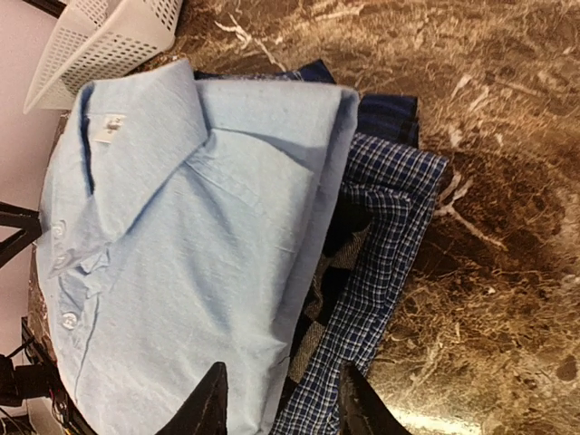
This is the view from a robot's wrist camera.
What depth does the camera see the spot at (316, 346) at?
16.3 centimetres
At what distance from the camera does the spot at (207, 269) appear?
13.0 centimetres
Given the spot at (404, 178) and the spot at (275, 89), return the one closer to the camera.
The spot at (275, 89)
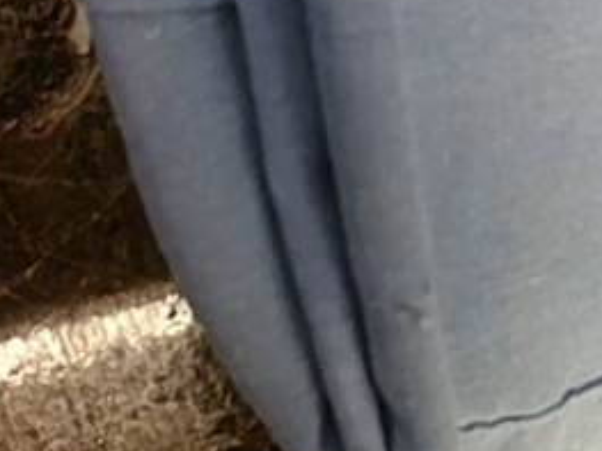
What depth does the camera see the spot at (571, 111) at?
11.8 centimetres
At what distance from the camera does the spot at (545, 129) appear?
11.7 centimetres
Given the spot at (90, 385) and the spot at (120, 24), return the one closer to the camera.
The spot at (120, 24)
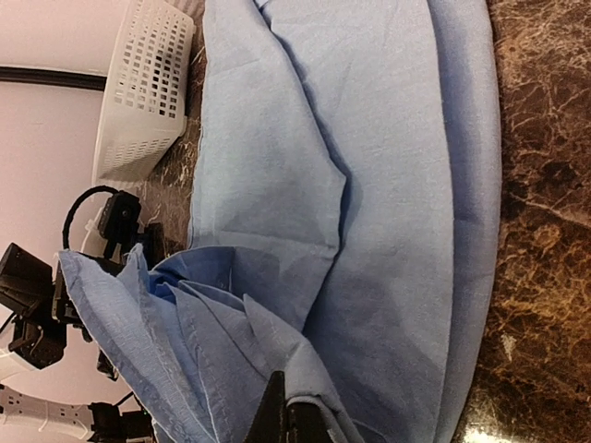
What depth does the camera see the spot at (162, 367) at?
11.6 centimetres
At what distance from the camera does the spot at (53, 173) appear?
61.3 centimetres
Given the spot at (155, 319) and the spot at (394, 136), return the one closer to the camera.
The spot at (394, 136)
